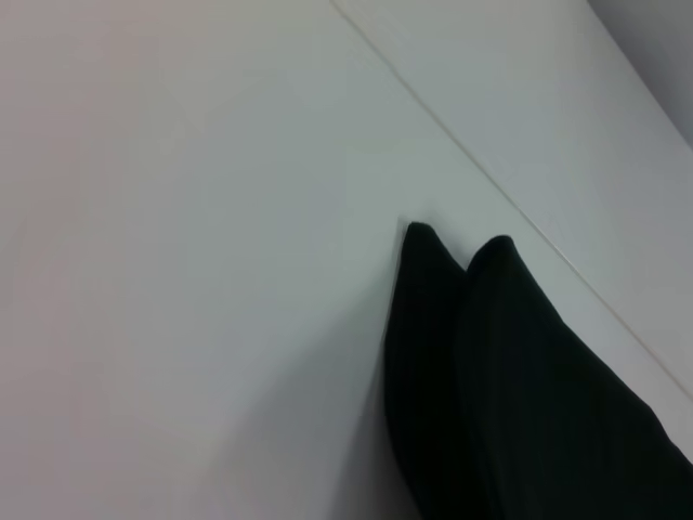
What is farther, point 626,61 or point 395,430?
point 626,61

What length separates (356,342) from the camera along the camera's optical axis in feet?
0.869

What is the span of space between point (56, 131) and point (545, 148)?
407 mm

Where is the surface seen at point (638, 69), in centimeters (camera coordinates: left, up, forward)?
(-42.9, 27.8, 95.6)

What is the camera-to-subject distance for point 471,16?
1.767 ft

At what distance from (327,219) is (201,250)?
7.4 centimetres

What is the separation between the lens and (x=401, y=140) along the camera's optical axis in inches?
14.71

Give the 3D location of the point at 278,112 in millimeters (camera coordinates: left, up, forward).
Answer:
(27, 69, 302)

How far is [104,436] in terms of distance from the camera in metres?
0.176

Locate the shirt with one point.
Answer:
[508, 402]

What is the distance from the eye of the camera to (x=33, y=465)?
0.160m

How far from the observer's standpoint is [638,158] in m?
0.720

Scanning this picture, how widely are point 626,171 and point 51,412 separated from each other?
62.5 centimetres

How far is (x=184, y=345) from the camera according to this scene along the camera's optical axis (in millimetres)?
205

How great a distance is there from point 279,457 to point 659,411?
1.152 ft

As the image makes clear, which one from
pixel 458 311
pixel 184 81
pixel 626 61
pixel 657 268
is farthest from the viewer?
pixel 626 61

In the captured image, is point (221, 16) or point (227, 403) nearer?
point (227, 403)

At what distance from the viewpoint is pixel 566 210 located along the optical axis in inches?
19.70
